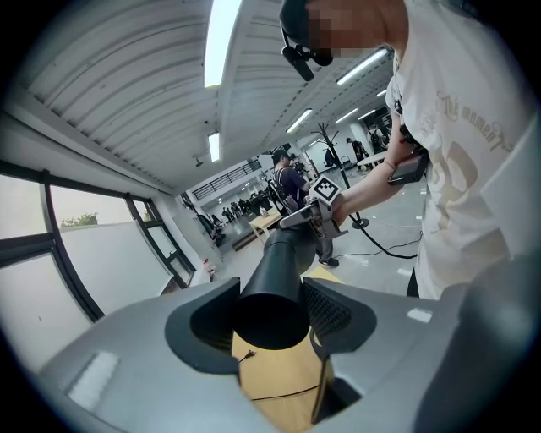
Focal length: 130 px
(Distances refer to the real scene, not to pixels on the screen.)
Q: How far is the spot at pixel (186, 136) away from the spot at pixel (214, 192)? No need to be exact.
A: 219 cm
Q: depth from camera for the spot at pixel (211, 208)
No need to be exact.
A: 428 cm
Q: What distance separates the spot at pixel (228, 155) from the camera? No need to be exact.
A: 377 cm
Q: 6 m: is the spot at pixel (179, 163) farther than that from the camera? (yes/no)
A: No
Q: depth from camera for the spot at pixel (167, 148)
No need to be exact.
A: 206 cm
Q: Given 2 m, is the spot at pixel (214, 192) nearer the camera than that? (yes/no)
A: No
